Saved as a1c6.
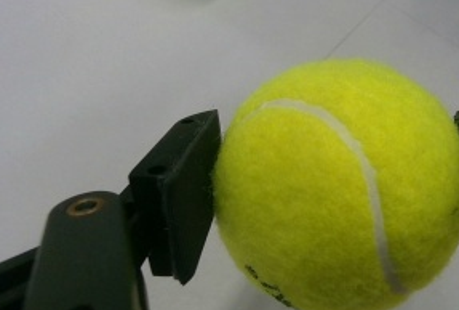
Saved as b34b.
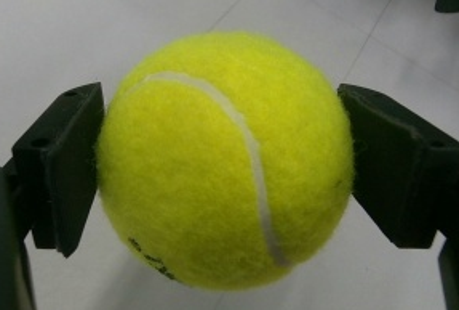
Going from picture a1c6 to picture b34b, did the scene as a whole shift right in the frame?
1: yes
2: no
2: no
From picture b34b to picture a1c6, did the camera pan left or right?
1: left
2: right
1: left
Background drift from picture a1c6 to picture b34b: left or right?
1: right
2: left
2: left
